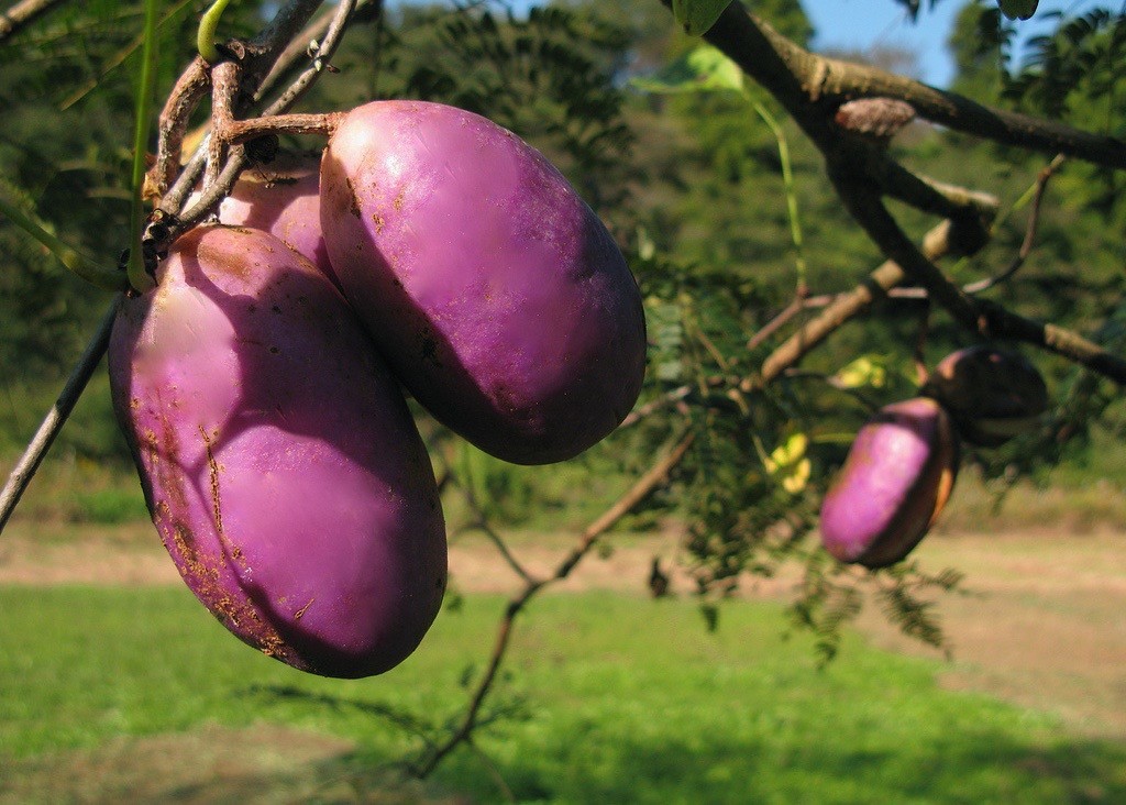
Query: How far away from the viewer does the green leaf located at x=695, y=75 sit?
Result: approx. 576 mm
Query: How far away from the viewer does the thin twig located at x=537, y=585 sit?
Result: approx. 586 mm
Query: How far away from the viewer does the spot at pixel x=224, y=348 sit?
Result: approx. 308 mm
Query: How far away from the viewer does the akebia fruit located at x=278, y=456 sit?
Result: approx. 307 mm
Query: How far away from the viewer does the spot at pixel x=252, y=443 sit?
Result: approx. 307 mm
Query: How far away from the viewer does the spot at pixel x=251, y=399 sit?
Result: approx. 307 mm
